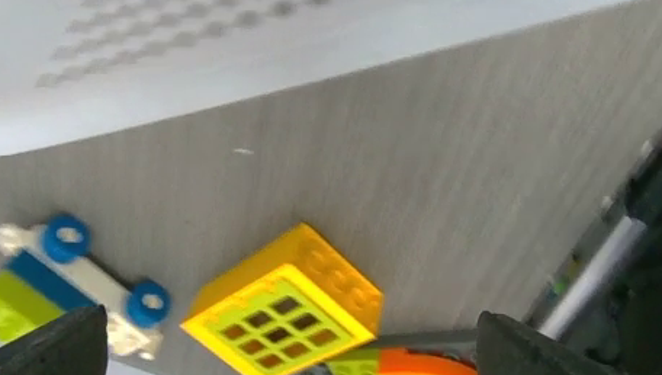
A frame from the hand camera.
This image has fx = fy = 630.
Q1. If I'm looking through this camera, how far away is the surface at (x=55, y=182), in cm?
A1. About 35.3 centimeters.

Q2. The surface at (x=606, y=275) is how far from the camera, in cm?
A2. About 30.8 centimeters.

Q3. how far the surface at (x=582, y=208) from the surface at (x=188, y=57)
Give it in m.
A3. About 0.200 meters.

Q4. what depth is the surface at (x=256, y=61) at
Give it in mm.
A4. About 160 millimeters.

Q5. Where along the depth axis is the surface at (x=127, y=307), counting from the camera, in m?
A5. About 0.375 meters.

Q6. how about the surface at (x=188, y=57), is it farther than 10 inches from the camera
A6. Nope.

